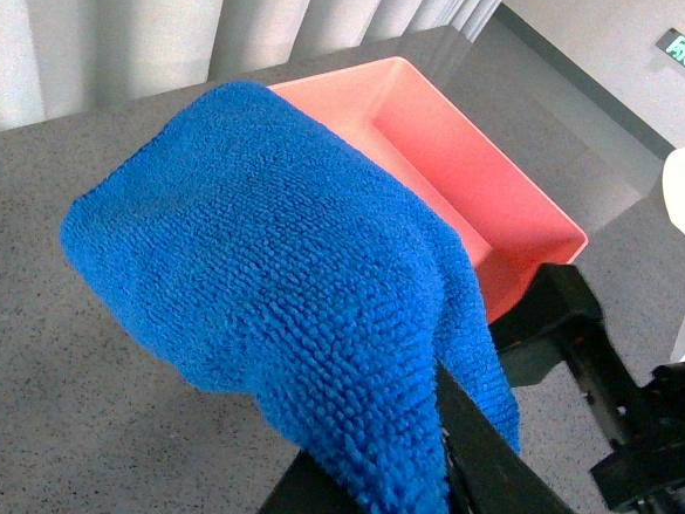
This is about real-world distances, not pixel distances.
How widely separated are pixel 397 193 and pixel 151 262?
0.065 meters

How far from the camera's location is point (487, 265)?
1.951 ft

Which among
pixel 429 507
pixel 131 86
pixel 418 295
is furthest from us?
pixel 131 86

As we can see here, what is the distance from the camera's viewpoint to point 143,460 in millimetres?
336

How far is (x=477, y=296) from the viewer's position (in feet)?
0.424

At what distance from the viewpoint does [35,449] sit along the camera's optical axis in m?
0.315

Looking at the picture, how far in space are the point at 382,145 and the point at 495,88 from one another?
0.438 m

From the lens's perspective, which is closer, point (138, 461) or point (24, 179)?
point (138, 461)

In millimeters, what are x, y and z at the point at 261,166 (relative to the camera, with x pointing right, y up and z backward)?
(-22, 24, -126)

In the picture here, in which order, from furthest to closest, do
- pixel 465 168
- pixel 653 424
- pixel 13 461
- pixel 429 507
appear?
pixel 465 168 > pixel 13 461 > pixel 653 424 > pixel 429 507

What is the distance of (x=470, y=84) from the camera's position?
0.914 metres

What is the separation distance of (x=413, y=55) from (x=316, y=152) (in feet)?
2.794

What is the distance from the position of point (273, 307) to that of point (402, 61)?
1.886ft

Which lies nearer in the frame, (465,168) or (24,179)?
(24,179)

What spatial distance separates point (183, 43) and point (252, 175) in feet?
1.551

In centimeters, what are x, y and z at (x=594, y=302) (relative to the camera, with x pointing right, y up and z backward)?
(12.2, -2.2, -22.6)

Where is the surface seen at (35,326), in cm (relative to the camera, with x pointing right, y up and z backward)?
(-24.1, -5.4, -36.2)

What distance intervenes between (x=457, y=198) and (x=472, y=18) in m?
0.592

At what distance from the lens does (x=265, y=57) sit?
64.1cm

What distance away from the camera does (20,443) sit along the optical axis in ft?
1.027

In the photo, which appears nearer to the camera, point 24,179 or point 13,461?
point 13,461

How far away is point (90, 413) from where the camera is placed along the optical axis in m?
0.340

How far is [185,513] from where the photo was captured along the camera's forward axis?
1.068 ft
